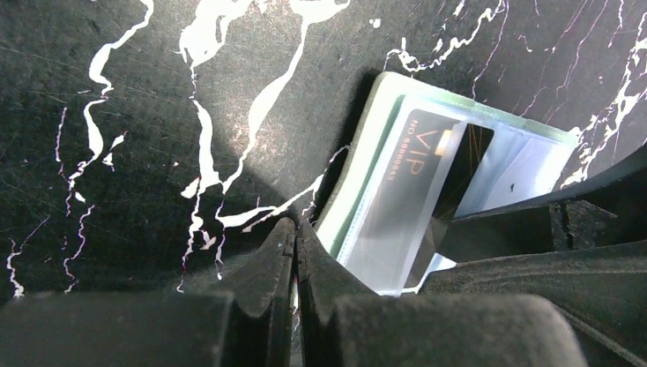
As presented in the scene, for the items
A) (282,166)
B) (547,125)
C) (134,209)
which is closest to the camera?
(134,209)

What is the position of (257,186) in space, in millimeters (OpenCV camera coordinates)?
(-23, 1, 135)

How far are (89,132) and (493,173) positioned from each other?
0.170 m

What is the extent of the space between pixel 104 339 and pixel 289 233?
0.099m

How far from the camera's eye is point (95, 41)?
91 millimetres

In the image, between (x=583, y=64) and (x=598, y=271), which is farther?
(x=583, y=64)

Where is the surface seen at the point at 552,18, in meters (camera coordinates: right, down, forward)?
(0.102, -0.074, 0.174)

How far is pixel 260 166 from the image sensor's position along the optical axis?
13.1 centimetres

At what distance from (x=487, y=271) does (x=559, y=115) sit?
12.3 cm

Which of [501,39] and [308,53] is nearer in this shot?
[308,53]

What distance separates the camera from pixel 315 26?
0.391ft

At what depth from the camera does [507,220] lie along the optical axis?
0.586 feet

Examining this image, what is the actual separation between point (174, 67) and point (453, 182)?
0.127 m

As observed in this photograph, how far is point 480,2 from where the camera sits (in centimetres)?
14.9

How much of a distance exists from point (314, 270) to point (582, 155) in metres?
0.229

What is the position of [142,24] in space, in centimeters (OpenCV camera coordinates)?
(-4.7, -4.1, 9.5)

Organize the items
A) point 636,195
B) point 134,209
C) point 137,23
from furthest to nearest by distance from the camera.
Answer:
point 636,195, point 134,209, point 137,23

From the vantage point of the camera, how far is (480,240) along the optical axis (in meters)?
0.183

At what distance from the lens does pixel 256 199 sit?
0.137 m

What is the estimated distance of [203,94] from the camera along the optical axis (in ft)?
0.363

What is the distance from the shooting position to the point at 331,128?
140 mm

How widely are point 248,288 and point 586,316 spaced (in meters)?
0.110

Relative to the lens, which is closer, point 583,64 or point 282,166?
point 282,166
